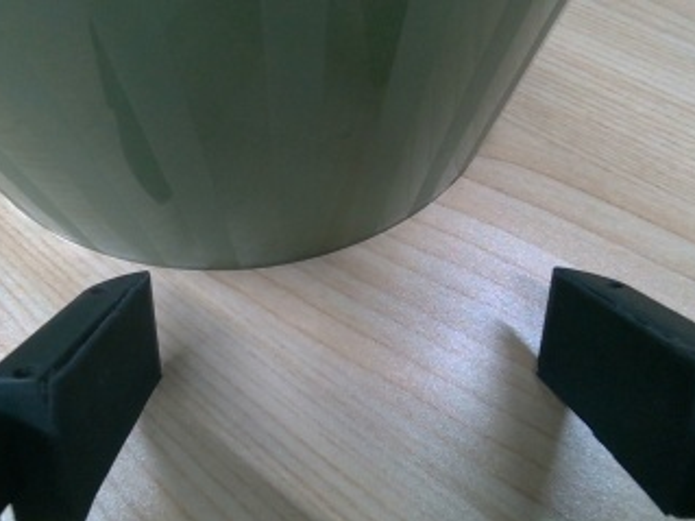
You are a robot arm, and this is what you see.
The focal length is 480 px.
the spot at pixel (482, 134) z distance from camera - 114mm
the spot at pixel (162, 90) camera range - 62mm
farther from lens, the spot at pixel (530, 110) or the spot at pixel (116, 151) - the spot at pixel (530, 110)
